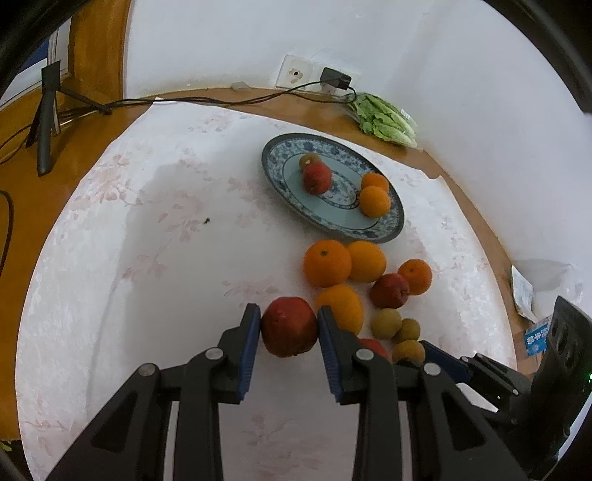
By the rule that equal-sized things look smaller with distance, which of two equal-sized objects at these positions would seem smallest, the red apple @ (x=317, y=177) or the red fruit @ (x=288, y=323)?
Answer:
The red apple
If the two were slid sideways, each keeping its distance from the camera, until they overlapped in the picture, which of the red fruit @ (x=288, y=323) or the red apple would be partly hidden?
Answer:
The red apple
